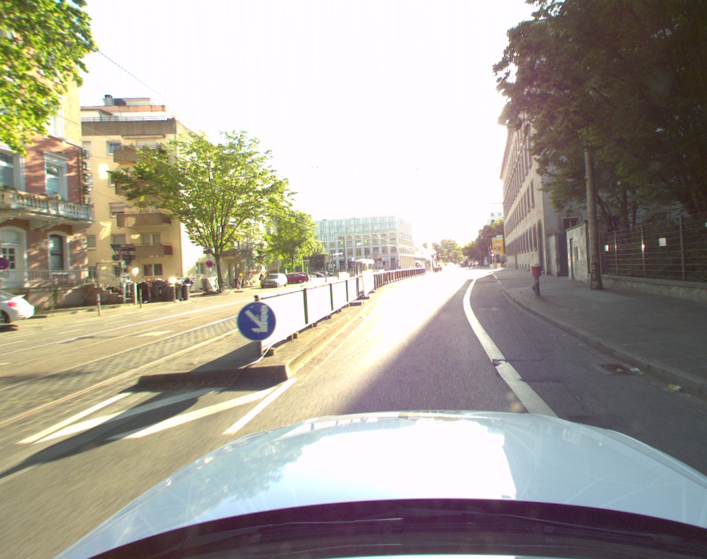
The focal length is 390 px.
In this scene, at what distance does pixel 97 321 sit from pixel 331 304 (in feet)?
36.9

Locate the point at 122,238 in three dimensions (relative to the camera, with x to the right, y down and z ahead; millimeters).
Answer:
(-19930, -3729, 39216)

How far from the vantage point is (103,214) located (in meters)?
39.1

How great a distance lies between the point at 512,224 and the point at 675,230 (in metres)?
52.9

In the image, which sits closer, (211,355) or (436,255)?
(211,355)

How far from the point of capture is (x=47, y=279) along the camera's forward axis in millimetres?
24175

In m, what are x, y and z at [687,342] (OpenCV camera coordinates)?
(5.33, 1.00, 5.35)

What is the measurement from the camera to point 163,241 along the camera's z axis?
38.5m

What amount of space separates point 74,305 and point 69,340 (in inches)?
569

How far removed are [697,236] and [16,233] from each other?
29.6m

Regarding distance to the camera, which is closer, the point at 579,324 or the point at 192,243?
the point at 579,324

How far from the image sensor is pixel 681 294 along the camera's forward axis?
9.37 m

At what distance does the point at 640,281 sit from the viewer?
11.8 m

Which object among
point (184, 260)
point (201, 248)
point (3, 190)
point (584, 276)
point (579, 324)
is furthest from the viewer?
point (201, 248)

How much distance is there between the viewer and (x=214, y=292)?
113ft

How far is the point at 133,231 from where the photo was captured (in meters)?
38.8

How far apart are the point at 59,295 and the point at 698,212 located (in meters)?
28.0

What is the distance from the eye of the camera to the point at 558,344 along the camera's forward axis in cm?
674

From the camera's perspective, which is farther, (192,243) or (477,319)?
(192,243)

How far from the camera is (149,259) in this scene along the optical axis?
3877cm

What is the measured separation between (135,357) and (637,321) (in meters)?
9.82

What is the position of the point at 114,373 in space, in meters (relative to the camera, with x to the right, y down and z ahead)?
(-3.52, 1.40, 6.80)

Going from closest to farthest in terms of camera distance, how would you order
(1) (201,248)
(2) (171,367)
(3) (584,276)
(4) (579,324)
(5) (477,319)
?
(2) (171,367) → (4) (579,324) → (5) (477,319) → (3) (584,276) → (1) (201,248)
